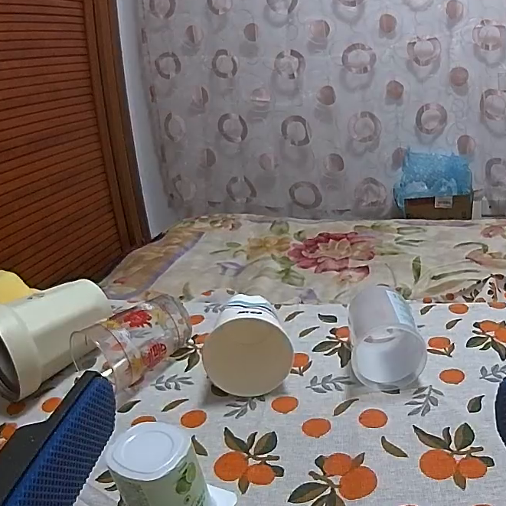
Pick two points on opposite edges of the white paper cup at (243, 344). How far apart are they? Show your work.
Actual span ≈ 6.8 cm
Endpoints: (214, 328), (289, 370)
Apparent span = √((289 − 214)² + (370 − 328)²) = 86 px
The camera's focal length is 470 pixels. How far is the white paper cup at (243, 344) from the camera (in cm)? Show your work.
Distance from the camera = focal length × actual span / apparent span = 470 × 6.8 / 86 = 37.2 cm
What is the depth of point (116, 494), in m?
0.27
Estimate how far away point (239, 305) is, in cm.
40.8
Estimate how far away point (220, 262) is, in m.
1.34
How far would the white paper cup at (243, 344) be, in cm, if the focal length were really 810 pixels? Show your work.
Distance from the camera = focal length × actual span / apparent span = 810 × 6.8 / 86 = 64.0 cm
